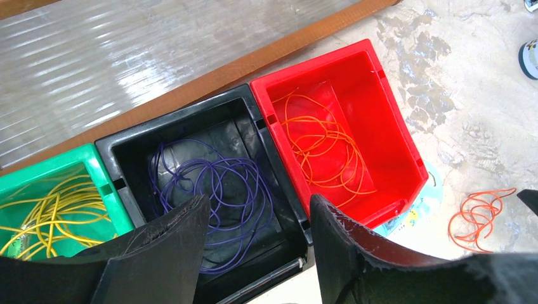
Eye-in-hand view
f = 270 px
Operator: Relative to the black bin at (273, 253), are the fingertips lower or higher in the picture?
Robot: higher
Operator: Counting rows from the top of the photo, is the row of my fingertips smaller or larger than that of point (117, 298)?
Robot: smaller
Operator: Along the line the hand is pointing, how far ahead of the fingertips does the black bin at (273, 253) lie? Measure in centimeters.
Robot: 3.1 centimeters
